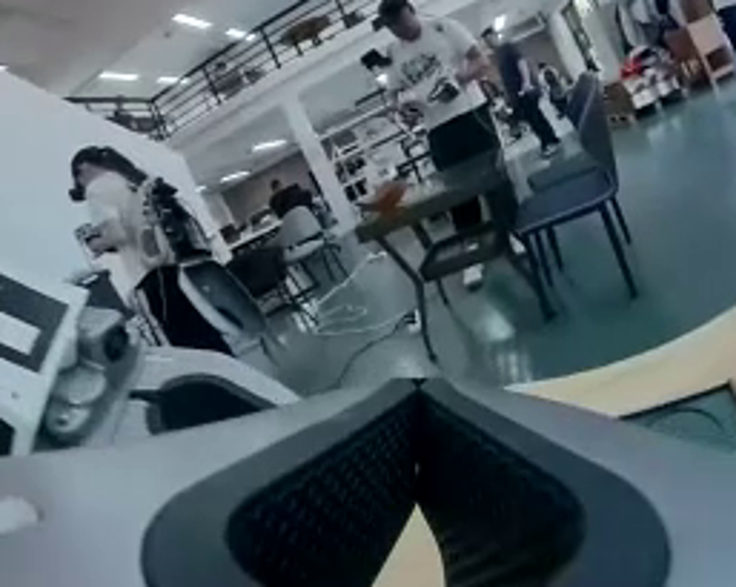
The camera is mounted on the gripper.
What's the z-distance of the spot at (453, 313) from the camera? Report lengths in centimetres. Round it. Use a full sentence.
The spot at (453, 313) lies at roughly 217 cm from the camera.

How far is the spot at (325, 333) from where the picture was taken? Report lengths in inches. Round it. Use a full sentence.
The spot at (325, 333) sits 112 in from the camera.

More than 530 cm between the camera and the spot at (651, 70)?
no

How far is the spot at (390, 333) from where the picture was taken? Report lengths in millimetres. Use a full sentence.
The spot at (390, 333) has a depth from the camera of 2325 mm.

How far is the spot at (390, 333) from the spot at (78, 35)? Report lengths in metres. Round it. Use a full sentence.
The spot at (390, 333) and the spot at (78, 35) are 7.69 m apart.

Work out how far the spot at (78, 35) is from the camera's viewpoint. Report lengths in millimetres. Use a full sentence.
The distance between the lens and the spot at (78, 35) is 6022 mm.

